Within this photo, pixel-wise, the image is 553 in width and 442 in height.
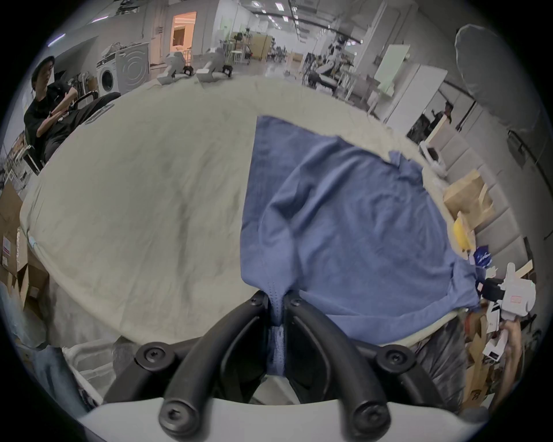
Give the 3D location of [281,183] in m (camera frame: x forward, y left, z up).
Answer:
(0.249, -0.008, 0.060)

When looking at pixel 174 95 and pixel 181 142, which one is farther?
pixel 174 95

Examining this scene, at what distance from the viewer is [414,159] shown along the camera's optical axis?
2.020ft

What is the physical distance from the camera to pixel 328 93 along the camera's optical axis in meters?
2.498

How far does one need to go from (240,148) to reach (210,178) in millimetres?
89

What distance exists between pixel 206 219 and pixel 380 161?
0.457 m

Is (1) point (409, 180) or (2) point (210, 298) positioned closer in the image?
(2) point (210, 298)

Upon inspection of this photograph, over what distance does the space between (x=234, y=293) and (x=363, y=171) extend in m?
0.356

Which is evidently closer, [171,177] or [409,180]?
[171,177]

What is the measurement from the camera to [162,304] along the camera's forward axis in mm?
133

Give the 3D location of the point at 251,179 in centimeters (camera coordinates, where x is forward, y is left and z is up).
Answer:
(24.2, 3.9, 6.5)

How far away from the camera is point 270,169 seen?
10.24 inches

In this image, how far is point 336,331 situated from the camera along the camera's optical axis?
2.40 inches

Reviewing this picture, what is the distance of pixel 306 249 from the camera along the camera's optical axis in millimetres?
201

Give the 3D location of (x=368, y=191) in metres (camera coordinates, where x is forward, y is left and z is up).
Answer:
(0.298, -0.188, 0.062)

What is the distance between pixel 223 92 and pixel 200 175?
440 millimetres

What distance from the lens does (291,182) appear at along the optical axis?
9.85 inches

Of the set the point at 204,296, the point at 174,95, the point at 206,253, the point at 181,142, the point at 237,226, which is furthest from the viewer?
the point at 174,95

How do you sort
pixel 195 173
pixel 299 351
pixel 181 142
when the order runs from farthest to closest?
pixel 181 142, pixel 195 173, pixel 299 351

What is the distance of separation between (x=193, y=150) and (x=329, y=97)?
2.829 feet

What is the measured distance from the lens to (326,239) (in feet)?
0.717

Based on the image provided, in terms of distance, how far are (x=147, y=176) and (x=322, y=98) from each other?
2.793 feet

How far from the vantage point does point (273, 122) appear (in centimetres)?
34.7
